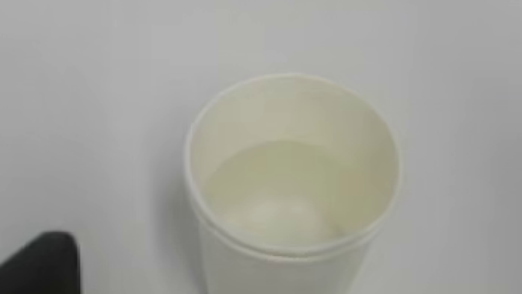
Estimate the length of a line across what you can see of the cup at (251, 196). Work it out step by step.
Real size ≈ 6.2 cm
Edges: (185, 163), (364, 253)
Size in pixels = sqrt((364 - 185)^2 + (253 - 163)^2) = 200 px
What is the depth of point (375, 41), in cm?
40.6
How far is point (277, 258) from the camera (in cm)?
22.1
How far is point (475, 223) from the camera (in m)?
0.323
